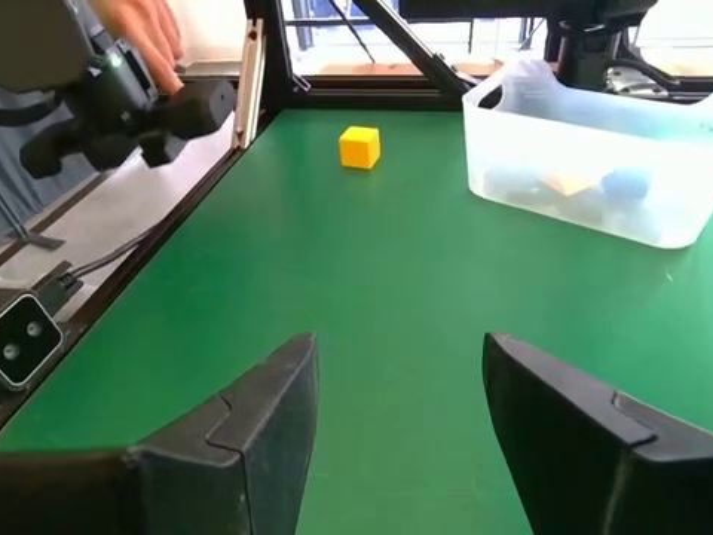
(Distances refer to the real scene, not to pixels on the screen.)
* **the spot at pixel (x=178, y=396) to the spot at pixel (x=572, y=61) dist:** 489 mm.
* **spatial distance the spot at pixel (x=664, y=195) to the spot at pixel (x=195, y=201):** 384 mm.
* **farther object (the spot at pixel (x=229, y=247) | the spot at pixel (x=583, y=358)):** The spot at pixel (x=229, y=247).
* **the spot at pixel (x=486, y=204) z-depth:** 415 mm.
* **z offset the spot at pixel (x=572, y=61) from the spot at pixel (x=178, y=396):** 218 mm.
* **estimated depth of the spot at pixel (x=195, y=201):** 458 mm.
